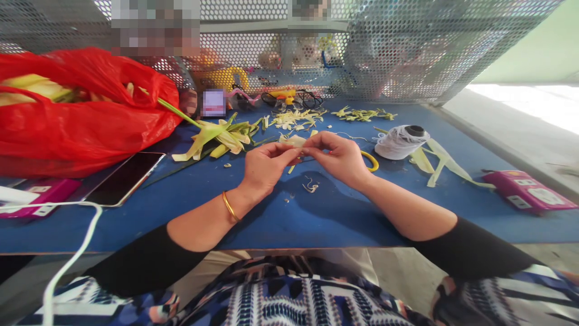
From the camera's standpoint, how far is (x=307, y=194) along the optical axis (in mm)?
286

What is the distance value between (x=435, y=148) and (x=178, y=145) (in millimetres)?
685

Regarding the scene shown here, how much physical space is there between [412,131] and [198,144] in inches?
18.59

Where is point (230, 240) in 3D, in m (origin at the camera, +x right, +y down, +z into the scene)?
(-0.087, 0.166, 0.230)

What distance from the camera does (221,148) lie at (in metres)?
0.354

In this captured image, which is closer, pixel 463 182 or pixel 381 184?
pixel 381 184

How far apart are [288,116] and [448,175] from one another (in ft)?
1.479

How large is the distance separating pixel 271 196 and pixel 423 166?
34.9 cm

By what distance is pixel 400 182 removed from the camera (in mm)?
310

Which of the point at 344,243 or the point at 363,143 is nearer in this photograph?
the point at 344,243

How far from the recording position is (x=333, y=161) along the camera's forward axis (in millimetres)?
206

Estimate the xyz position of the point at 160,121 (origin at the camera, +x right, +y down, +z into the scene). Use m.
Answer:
(-0.282, -0.121, 0.326)

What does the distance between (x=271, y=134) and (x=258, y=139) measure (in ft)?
0.148

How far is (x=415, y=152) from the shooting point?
336mm

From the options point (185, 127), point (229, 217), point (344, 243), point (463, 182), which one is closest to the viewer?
point (229, 217)

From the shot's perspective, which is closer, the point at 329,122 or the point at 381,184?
the point at 381,184

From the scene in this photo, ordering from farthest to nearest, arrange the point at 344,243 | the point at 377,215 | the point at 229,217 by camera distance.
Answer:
the point at 377,215 → the point at 344,243 → the point at 229,217

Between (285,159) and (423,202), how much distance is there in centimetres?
19.8

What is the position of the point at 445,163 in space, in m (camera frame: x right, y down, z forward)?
(0.374, 0.003, 0.334)

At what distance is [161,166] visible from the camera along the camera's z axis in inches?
13.08

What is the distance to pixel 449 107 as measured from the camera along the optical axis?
1625 mm

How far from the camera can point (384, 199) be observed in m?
0.200

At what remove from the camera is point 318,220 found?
251 millimetres
